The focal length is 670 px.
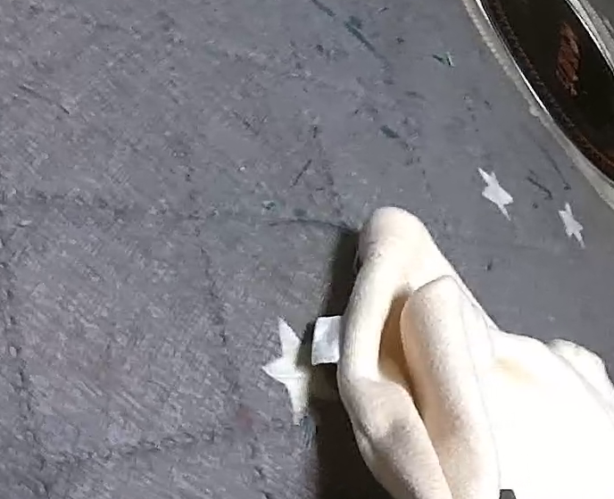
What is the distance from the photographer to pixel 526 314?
25.2 cm

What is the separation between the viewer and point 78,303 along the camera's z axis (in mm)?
136

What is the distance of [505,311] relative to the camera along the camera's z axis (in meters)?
0.24

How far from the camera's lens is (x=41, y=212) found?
0.14m

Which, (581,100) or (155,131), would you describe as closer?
(155,131)

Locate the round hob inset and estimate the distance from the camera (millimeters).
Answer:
(565, 63), 454 millimeters

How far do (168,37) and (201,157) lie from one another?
41 millimetres

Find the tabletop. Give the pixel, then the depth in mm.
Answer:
[53, 179], 144 mm

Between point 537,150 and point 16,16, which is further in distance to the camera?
point 537,150

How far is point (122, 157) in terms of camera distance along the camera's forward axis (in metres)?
0.16

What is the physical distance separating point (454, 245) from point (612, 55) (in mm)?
440

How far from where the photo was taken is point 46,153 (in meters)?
0.14

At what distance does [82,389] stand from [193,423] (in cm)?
2.7

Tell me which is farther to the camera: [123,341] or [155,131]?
[155,131]

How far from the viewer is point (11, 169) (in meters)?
0.14

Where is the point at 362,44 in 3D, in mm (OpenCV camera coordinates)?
(19, -82, 255)

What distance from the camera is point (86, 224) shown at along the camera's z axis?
145 mm

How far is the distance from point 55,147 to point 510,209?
19.9 cm

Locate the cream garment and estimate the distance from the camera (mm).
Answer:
(444, 395), 141 mm

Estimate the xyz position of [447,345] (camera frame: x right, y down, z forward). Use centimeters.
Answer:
(3.2, 2.2, 14.7)
